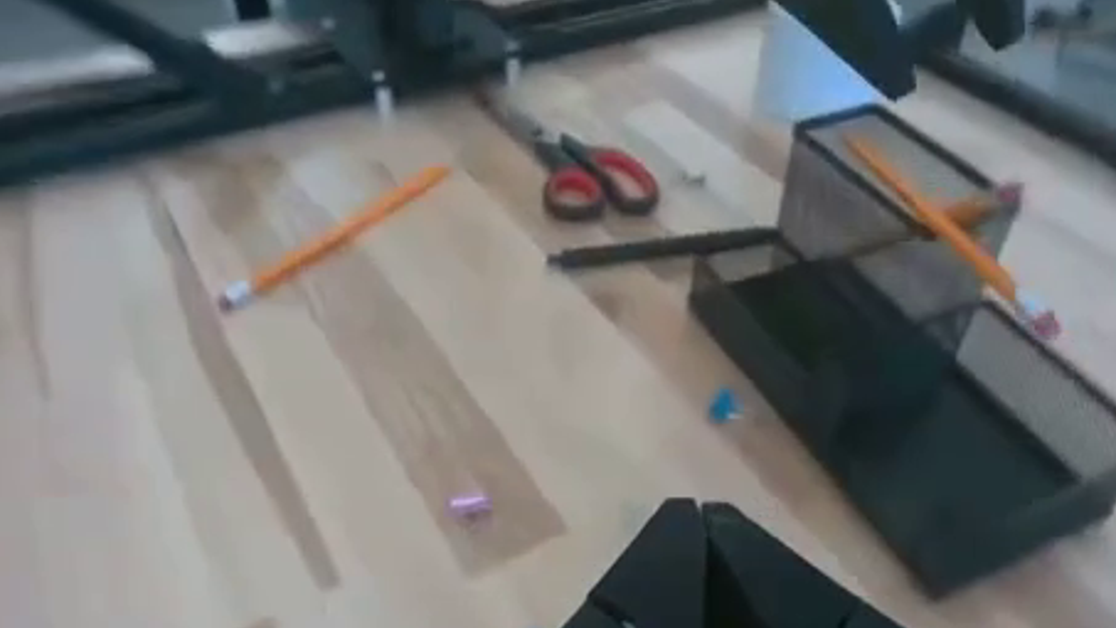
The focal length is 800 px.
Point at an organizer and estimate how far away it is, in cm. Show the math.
Location: (984, 454)
Endpoints: (787, 181), (1078, 531)
Apparent span = √((1078 - 787)² + (531 - 181)²) = 455 px
True span ≈ 21.4 cm
Depth = focal length × true span / apparent span = 800 × 21.4 / 455 = 37.6 cm
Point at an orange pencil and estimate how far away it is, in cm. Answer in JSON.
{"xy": [306, 254], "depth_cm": 46.0}
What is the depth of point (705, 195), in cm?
52.5
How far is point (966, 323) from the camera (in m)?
0.38
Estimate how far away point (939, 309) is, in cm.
37.2
